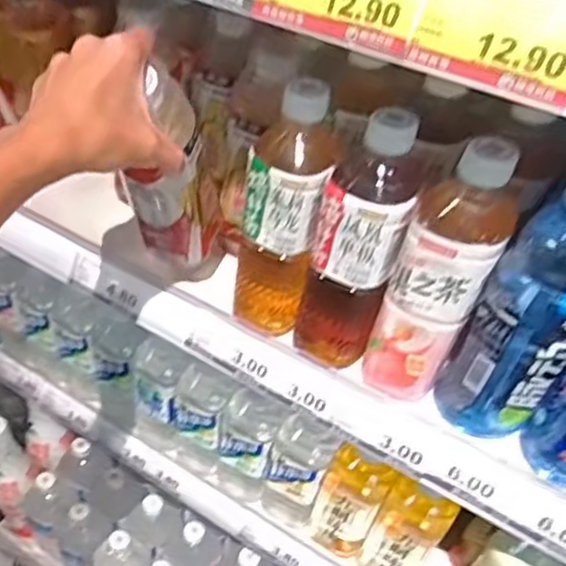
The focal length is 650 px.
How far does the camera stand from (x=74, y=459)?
105.5 centimetres

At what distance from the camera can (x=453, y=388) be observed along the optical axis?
52.0 cm

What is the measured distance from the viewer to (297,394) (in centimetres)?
56.9

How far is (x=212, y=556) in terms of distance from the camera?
37.76 inches

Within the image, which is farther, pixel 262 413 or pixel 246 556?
pixel 246 556

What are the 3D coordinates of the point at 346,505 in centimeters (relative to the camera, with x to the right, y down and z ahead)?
(6.7, 23.4, 67.3)

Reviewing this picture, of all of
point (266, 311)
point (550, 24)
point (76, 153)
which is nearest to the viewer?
point (550, 24)

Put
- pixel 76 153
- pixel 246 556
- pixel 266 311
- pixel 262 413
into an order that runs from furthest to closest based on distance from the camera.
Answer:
pixel 246 556
pixel 262 413
pixel 266 311
pixel 76 153

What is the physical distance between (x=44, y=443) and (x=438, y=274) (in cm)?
81.3

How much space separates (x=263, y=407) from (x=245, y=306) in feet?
0.520

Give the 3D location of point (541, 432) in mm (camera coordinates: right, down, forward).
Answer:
(186, 115, 509)

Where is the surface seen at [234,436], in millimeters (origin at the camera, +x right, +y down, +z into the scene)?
(-54, 173, 715)

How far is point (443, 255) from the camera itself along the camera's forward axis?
45.9 cm

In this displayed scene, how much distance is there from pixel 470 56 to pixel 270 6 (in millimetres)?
111

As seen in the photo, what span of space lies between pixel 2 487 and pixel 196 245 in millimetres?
682

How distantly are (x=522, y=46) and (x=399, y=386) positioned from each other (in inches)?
10.36

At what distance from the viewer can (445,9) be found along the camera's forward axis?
0.362m

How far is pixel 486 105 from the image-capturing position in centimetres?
53.7

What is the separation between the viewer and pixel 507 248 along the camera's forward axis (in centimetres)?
46.8

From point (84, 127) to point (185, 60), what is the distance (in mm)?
286

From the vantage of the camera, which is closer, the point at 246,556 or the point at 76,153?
the point at 76,153

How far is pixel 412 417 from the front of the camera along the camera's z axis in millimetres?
544

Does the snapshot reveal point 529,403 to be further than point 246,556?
No
